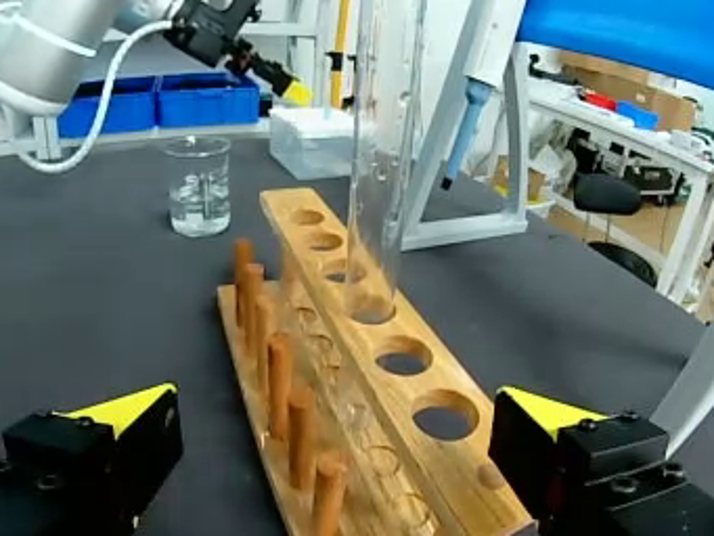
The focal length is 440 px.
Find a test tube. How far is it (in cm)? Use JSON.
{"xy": [394, 1], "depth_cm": 12.3}
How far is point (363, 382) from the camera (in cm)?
14.7
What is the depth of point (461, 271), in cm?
38.0
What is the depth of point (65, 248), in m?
0.36
